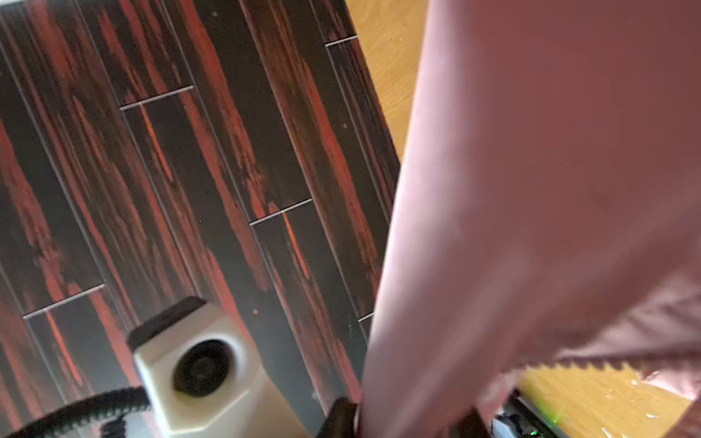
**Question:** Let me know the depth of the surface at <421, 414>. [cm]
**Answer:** 8.6 cm.

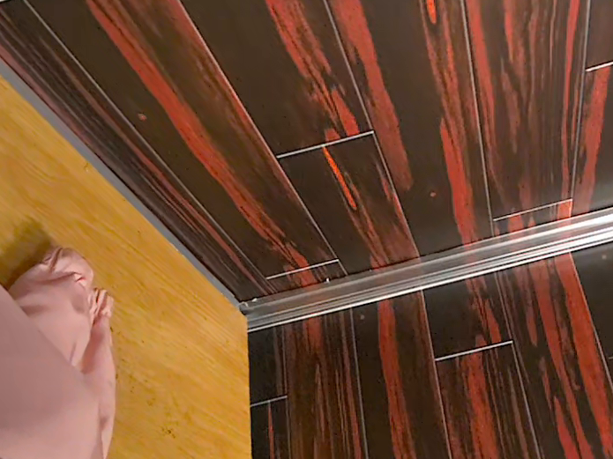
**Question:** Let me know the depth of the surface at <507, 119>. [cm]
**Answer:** 64.6 cm.

